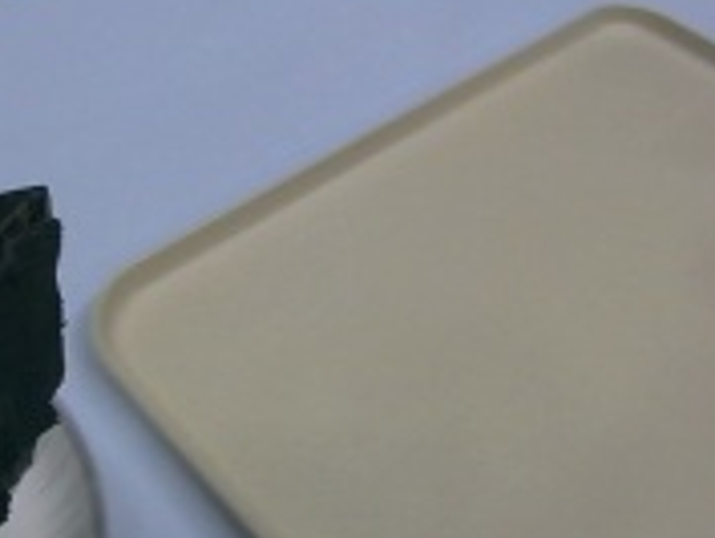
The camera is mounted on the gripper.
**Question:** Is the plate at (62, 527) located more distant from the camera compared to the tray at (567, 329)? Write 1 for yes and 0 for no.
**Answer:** 0

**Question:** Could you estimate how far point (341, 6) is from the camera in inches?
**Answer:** 19.1

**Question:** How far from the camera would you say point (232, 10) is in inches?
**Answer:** 18.4

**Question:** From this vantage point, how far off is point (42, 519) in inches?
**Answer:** 10.1

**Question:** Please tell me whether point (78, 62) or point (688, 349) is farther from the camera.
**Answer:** point (78, 62)

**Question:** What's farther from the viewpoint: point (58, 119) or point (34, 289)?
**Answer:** point (58, 119)

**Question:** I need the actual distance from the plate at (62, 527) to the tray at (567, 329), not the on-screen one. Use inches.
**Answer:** 7.8

